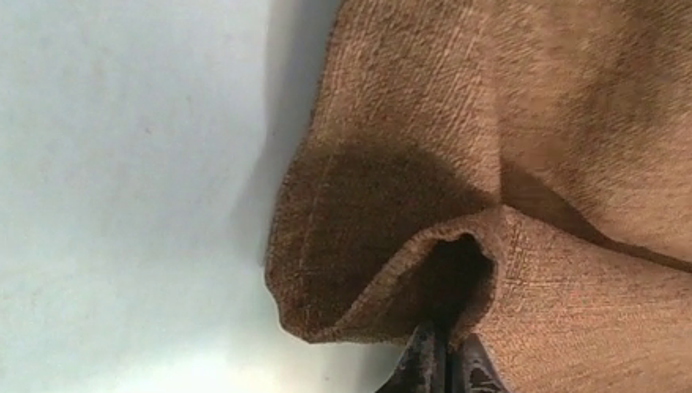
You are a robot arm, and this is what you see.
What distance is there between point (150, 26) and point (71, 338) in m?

0.053 metres

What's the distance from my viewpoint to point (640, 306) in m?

0.182 metres

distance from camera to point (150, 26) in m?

0.107 metres

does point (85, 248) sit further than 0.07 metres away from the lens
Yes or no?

Yes

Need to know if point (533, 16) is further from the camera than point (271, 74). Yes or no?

Yes

